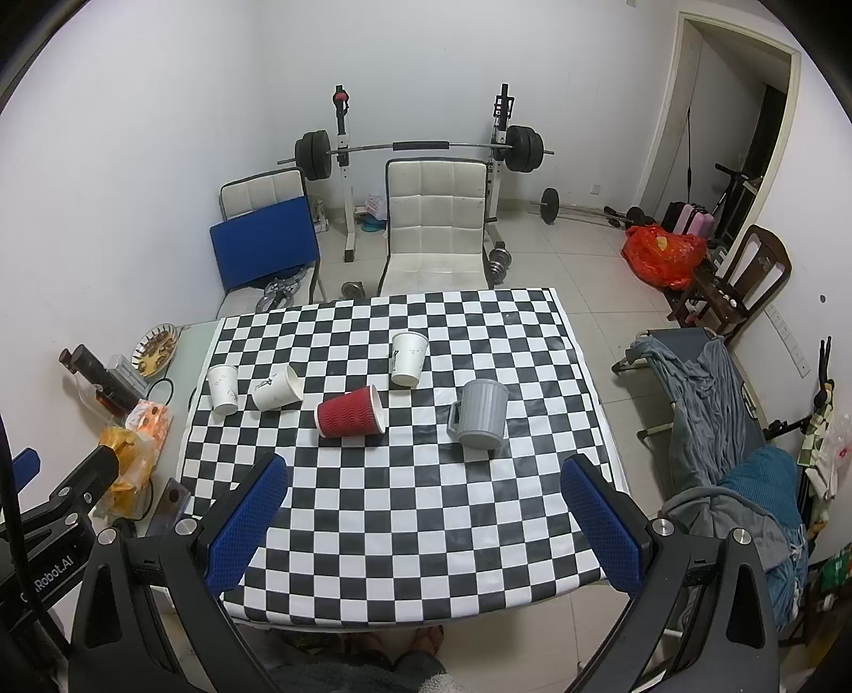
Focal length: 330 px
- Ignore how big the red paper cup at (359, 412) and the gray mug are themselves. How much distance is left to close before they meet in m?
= 0.114
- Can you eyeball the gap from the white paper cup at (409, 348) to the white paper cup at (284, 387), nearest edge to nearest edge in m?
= 0.177
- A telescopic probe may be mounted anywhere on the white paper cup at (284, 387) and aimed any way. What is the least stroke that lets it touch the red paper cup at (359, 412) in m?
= 0.067
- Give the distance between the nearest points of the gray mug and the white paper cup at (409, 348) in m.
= 0.077
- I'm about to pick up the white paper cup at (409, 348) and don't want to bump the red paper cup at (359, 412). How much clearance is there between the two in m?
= 0.052
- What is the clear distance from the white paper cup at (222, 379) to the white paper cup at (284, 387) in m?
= 0.042
